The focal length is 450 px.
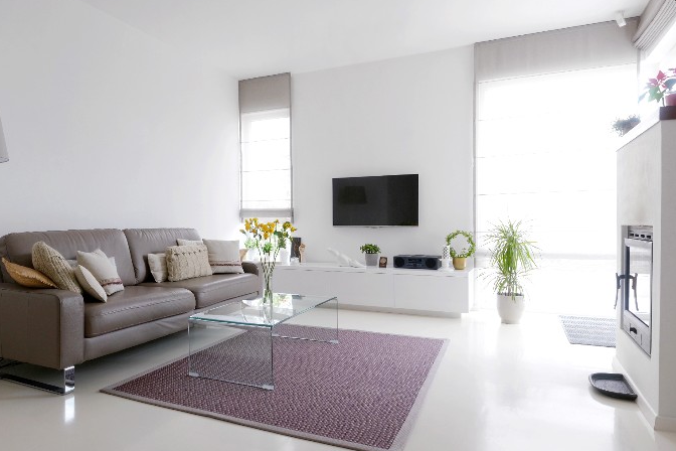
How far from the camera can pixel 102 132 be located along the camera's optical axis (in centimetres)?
428

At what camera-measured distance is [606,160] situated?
15.1ft

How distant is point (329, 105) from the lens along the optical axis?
5.81m

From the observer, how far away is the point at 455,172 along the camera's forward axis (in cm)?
518

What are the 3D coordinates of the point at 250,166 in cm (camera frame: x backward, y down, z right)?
(-631, -83, -124)

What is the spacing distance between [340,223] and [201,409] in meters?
3.46

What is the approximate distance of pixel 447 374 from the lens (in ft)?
10.1

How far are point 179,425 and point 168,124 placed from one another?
3741 millimetres

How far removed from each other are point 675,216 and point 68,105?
4540mm

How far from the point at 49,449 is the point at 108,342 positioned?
37.8 inches

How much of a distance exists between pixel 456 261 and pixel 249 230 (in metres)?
2.39

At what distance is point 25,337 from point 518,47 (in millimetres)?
5170

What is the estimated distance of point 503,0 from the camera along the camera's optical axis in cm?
407

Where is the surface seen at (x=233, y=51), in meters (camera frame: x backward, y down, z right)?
(-5.27, -2.05, -1.24)

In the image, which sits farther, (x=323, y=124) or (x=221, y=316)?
(x=323, y=124)

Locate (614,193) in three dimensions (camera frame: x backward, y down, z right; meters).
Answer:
(-4.56, -0.32, 2.76)

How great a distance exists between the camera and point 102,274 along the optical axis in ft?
10.9

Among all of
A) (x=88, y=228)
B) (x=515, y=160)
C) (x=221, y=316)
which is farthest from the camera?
(x=515, y=160)

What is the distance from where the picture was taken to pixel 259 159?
6268 millimetres

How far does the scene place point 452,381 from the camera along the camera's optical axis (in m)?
2.95

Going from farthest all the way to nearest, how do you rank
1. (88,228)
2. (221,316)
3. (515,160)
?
(515,160) > (88,228) > (221,316)

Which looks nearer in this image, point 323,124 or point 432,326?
point 432,326

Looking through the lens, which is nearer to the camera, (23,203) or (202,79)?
(23,203)
